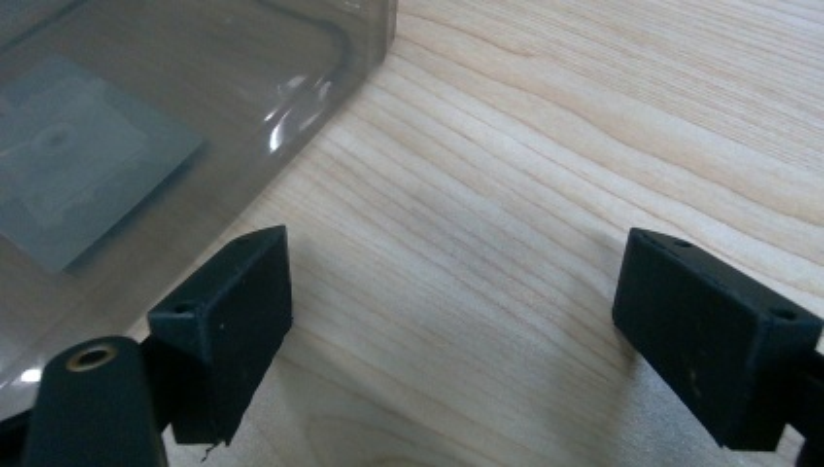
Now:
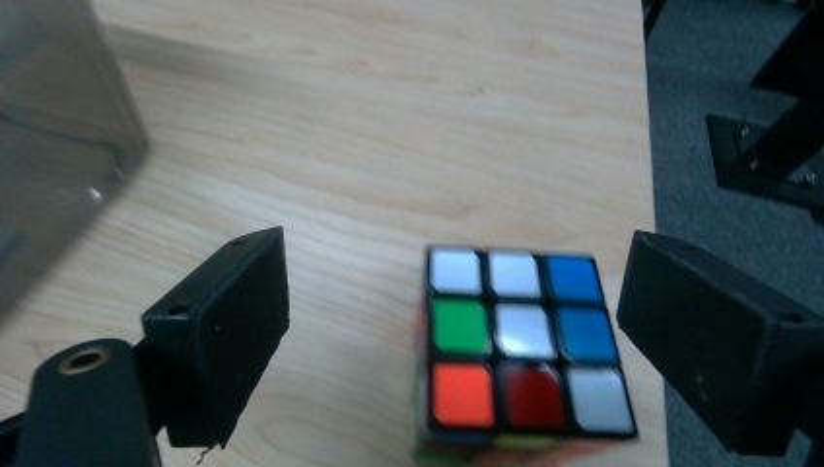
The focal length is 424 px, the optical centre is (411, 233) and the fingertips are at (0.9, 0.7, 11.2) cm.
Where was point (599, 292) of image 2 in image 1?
out of view
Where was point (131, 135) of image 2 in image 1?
[369, 18]
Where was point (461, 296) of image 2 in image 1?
out of view
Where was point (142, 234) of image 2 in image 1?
[368, 175]
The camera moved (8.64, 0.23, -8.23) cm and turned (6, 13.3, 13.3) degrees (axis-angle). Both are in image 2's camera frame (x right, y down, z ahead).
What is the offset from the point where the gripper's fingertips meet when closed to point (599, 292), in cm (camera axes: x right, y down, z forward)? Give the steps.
Match in image 1: out of view, so can't triangulate
Estimated depth ≈ 13.1 cm
Right of the camera = (x - centre x) * depth / focal length = (599 - 411) * 13.1 / 424 = 5.8 cm
Down from the camera = (y - centre y) * depth / focal length = (292 - 233) * 13.1 / 424 = 1.8 cm
From the fingertips = (right, down, depth) - fingertips = (5.8, 1.8, 13.1) - (0.9, 0.7, 11.2) = (4.9, 1.1, 1.9) cm
If I closed now, would that point be between the fingertips? maybe
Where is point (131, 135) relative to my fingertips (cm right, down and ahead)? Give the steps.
Match in image 1: (369, 18)
Lens distortion: small
With the camera's turn undone = (369, 18) rotated by (-6, -13.3, -13.3) degrees = (225, 86)
Shift in x = 225 - 131 = 94 px
Pixels from centre = 225 - 411 = -186 px
Depth = (focal length * move right - pixels from centre * move ahead) / shift = (424 * 8.64 - (-186) * (-8.23)) / 94 = (3663.36 - 1530.78) / 94 = 2132.58 / 94 = 22.7 cm
Right of the camera ≈ -15.2 cm
Down from the camera ≈ -5.3 cm
From the fingertips = (right, down, depth) - fingertips = (-15.2, -5.3, 22.7) - (0.9, 0.7, 11.2) = (-16.1, -6.0, 11.5) cm
If I closed now, would that point be between the fingertips? no
